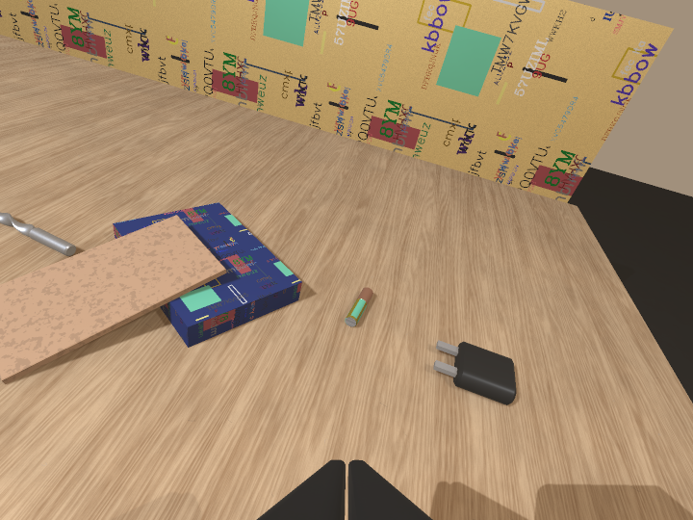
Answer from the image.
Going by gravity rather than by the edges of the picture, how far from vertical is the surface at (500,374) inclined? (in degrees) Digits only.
90

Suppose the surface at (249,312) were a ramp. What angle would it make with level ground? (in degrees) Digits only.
90

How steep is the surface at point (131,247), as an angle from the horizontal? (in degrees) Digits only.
12

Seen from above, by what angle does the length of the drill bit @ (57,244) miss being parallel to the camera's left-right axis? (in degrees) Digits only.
22

